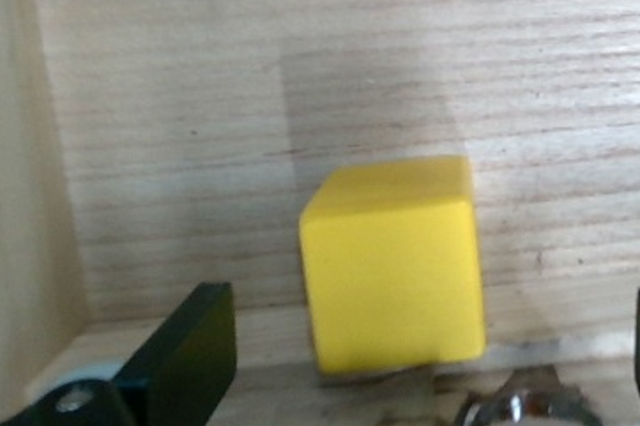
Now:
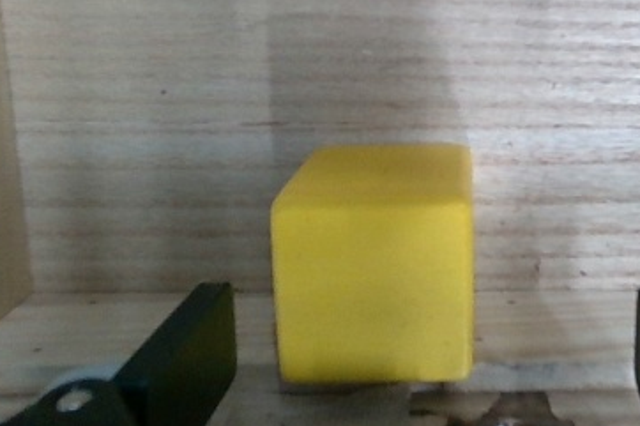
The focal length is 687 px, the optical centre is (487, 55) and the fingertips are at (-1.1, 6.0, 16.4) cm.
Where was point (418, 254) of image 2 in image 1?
[428, 251]
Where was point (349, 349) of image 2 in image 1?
[376, 339]
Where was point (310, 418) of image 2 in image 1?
[348, 403]
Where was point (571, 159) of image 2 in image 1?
[560, 159]
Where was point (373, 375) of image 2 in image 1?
[398, 361]
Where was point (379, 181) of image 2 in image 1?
[390, 191]
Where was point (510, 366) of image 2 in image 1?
[519, 345]
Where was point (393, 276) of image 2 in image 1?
[409, 273]
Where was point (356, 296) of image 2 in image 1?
[378, 292]
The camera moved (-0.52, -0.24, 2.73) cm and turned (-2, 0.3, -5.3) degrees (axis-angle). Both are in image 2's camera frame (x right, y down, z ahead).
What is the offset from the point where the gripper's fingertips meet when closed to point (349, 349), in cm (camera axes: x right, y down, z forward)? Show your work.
Same point in image 1: (376, 339)
Lens distortion: small
With the camera's turn undone = (376, 339) rotated by (2, -0.3, 5.3) degrees = (349, 300)
Shift in y = 300 - 349 = -49 px
Pixels from centre = 300 - 55 = 245 px
Depth = (focal length * move down - pixels from centre * move ahead) / shift = (687 * (-0.24) - 245 * 2.73) / (-49) = (-164.88 - 668.85) / (-49) = -833.73 / (-49) = 17.0 cm
Right of the camera = (x - centre x) * depth / focal length = (349 - 487) * 17.0 / 687 = -3.4 cm
Down from the camera = (y - centre y) * depth / focal length = (349 - 55) * 17.0 / 687 = 7.3 cm
From the fingertips = (right, down, depth) - fingertips = (-3.4, 7.3, 17.0) - (-1.1, 6.0, 16.4) = (-2.3, 1.3, 0.6) cm
Would closing now pinch that exact spot? maybe
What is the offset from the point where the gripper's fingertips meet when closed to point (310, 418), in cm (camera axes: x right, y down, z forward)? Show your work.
Same point in image 1: (348, 403)
Lens distortion: small
With the camera's turn undone = (348, 403) rotated by (2, -0.3, 5.3) degrees = (317, 360)
Shift in y = 360 - 418 = -58 px
Pixels from centre = 360 - 55 = 305 px
Depth = (focal length * move down - pixels from centre * move ahead) / shift = (687 * (-0.24) - 305 * 2.73) / (-58) = (-164.88 - 832.65) / (-58) = -997.53 / (-58) = 17.2 cm
Right of the camera = (x - centre x) * depth / focal length = (310 - 487) * 17.2 / 687 = -4.4 cm
Down from the camera = (y - centre y) * depth / focal length = (418 - 55) * 17.2 / 687 = 9.1 cm
From the fingertips = (right, down, depth) - fingertips = (-4.4, 9.1, 17.2) - (-1.1, 6.0, 16.4) = (-3.3, 3.1, 0.8) cm
Would closing now pinch that exact spot? no
